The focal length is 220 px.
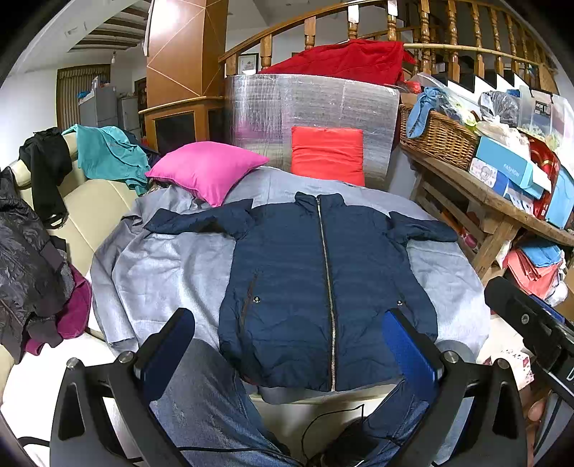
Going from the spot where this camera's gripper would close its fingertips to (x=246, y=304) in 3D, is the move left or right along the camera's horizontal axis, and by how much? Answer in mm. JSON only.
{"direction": "left", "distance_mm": 79}

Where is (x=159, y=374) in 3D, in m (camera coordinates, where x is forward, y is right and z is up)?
(0.065, -0.050, -0.050)

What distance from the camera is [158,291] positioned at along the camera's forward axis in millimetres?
466

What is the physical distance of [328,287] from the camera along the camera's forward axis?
476 mm

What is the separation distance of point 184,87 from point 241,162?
2.035 ft

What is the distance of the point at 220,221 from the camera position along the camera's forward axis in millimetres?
579

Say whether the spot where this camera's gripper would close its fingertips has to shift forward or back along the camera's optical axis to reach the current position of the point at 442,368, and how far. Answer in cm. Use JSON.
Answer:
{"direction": "back", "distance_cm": 7.4}

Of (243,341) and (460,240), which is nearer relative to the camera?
(243,341)

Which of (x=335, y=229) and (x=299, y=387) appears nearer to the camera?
(x=299, y=387)

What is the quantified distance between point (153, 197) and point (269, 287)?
0.637m

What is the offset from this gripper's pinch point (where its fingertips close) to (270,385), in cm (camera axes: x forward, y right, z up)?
(20.9, -2.9, -21.4)

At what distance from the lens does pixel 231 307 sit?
16.47 inches

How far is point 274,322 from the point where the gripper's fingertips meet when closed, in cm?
29.3

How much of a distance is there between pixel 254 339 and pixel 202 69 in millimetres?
1215

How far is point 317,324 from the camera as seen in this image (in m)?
0.399

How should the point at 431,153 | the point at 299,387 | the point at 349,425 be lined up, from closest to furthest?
the point at 299,387
the point at 349,425
the point at 431,153

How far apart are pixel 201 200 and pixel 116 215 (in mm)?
358

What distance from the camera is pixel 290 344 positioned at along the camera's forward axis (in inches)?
14.72

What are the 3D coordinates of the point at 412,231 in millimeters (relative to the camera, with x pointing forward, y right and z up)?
(594, 381, 48)

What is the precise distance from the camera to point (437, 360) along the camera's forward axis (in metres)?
0.061

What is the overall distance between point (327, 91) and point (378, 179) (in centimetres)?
62.1

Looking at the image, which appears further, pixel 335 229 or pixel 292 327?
pixel 335 229

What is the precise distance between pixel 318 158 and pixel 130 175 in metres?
0.915

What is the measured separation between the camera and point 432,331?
1.178ft

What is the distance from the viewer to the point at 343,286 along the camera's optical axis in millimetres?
472

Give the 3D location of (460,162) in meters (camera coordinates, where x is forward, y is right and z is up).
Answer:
(0.716, 0.789, 0.383)

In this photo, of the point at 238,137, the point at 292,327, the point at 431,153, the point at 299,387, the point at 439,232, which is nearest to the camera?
the point at 299,387
